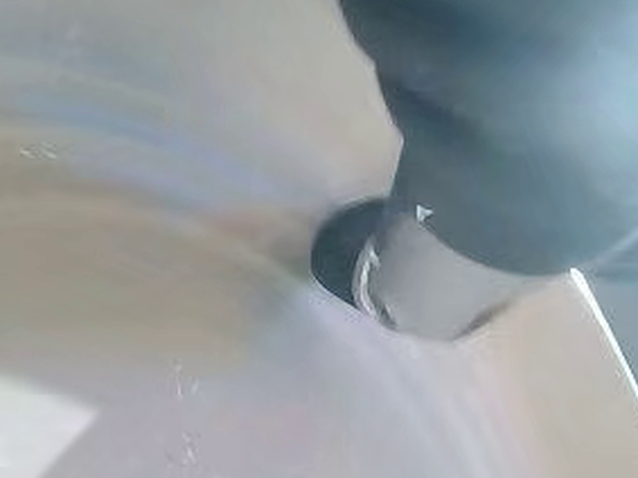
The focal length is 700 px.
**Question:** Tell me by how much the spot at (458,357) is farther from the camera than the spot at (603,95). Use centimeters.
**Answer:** That's about 7.0 centimeters.

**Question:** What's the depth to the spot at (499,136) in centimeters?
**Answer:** About 10.2 centimeters.

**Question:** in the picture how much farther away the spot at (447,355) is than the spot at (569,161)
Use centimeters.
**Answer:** Approximately 5.8 centimeters.

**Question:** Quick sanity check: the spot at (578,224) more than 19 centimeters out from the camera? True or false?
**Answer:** False

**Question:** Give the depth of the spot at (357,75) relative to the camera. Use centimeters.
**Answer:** 14.3 centimeters from the camera.

